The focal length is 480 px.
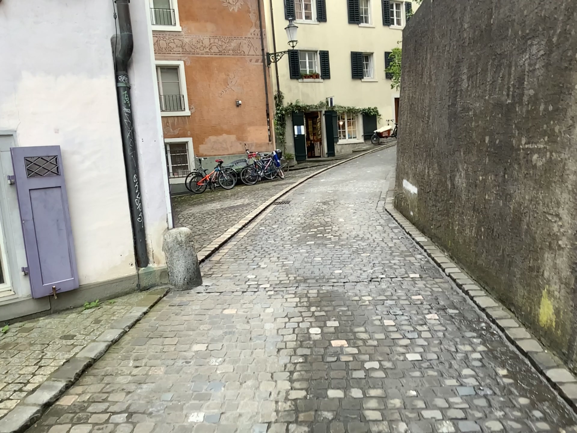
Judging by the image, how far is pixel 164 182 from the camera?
444 cm

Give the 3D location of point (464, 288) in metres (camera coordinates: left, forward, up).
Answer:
(-1.51, 4.02, -0.60)

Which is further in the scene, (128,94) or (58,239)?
(128,94)

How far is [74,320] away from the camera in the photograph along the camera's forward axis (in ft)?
12.0

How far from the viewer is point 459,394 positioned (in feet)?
8.31

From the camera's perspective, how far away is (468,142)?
4.33 metres

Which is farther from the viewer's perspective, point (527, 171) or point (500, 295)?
point (500, 295)

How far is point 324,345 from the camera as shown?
3.19m

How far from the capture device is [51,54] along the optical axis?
3764 millimetres

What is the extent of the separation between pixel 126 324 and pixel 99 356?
481 millimetres

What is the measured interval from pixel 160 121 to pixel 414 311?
2.76 m

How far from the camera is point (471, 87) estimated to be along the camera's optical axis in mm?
4285

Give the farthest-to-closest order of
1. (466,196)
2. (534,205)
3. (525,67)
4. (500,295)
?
1. (466,196)
2. (500,295)
3. (525,67)
4. (534,205)

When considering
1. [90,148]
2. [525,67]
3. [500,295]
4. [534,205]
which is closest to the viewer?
[534,205]

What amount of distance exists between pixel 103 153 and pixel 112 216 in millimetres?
541

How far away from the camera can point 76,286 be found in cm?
393

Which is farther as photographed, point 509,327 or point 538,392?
point 509,327

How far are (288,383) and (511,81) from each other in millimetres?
2631

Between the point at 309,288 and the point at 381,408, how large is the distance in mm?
1877

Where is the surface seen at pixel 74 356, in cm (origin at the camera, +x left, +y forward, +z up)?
(134, 308, -89)

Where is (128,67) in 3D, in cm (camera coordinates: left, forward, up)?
(136, 420, 130)

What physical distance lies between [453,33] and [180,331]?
3888 millimetres

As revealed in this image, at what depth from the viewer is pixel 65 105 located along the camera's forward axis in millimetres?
3844
